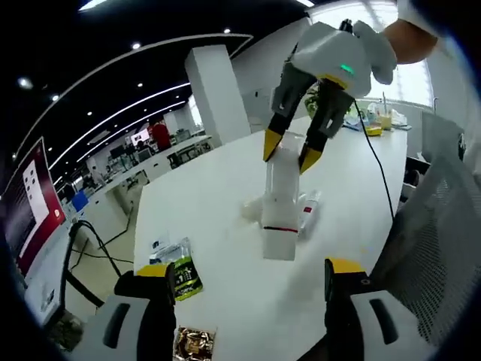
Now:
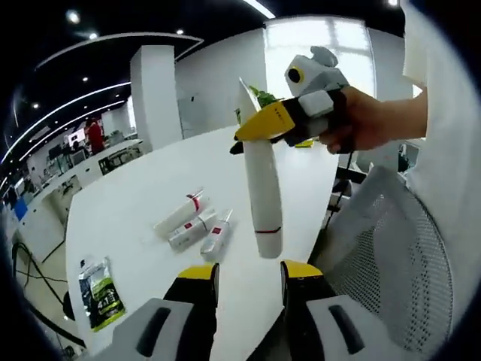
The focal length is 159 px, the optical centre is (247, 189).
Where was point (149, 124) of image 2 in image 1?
[216, 121]
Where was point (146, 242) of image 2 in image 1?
[232, 222]
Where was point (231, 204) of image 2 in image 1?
[315, 189]
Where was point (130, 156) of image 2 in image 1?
[198, 152]
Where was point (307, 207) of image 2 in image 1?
[383, 193]
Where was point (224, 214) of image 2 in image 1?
[313, 195]
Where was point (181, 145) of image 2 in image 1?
[254, 137]
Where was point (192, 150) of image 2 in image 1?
hidden
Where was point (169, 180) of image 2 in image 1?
[250, 168]
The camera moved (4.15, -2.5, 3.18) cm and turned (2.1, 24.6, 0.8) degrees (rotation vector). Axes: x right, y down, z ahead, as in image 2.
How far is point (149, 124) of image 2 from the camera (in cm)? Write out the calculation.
Match in image 1: (216, 121)
Lens distortion: too large to triangulate
Estimated depth: about 216.7 cm
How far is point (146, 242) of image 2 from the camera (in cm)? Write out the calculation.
Match in image 1: (232, 222)
Lens distortion: too large to triangulate
Estimated depth: about 28.6 cm
